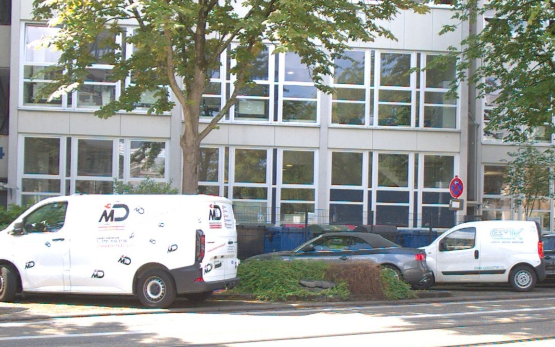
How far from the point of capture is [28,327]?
10.3 m

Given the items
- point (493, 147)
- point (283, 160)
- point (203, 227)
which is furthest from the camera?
point (493, 147)

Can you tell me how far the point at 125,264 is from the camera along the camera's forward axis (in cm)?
1365

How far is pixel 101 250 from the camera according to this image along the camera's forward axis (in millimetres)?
13796

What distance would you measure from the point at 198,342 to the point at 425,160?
2211 cm

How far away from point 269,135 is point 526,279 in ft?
42.4

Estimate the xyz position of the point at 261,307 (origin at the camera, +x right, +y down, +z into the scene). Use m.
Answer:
(-0.28, 2.23, 13.50)

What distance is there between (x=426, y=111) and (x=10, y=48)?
686 inches

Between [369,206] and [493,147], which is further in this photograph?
[493,147]

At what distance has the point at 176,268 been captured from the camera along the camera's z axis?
13.4m

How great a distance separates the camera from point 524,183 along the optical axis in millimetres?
34189

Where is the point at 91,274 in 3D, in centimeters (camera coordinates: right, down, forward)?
(-332, 171, 1389)

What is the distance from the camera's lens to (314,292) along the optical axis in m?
15.3

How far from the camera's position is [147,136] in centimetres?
2737

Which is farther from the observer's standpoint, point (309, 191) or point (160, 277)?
point (309, 191)

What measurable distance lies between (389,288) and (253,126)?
14347 millimetres

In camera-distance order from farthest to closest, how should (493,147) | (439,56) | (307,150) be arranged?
(493,147), (307,150), (439,56)

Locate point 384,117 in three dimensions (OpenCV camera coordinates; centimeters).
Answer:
(474, -237, 3442)

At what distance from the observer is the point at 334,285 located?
1536 cm

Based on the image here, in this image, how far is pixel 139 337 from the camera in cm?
929

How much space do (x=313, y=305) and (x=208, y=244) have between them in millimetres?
2222

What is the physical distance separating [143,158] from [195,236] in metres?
19.8

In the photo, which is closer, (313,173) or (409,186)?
(409,186)
